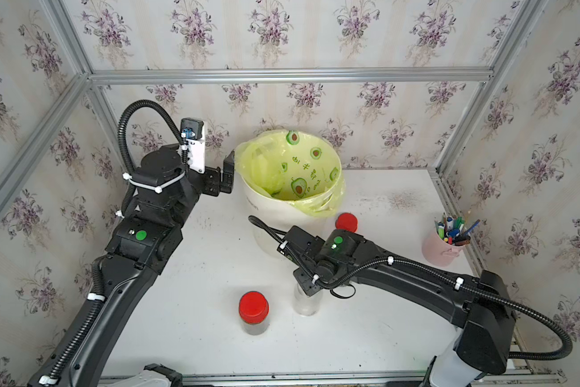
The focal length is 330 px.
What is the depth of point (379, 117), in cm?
111.9
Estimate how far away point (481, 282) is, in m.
0.46
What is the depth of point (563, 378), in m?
0.77
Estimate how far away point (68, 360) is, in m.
0.38
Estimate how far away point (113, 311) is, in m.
0.42
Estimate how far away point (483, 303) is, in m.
0.50
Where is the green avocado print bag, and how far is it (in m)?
(304, 170), 0.957 m
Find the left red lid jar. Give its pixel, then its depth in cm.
(254, 307), 77.2 cm
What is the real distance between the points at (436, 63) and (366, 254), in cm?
73.9
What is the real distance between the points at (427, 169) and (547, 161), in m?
0.45
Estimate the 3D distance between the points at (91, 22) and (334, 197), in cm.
79.0
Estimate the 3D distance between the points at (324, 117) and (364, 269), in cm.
71.8
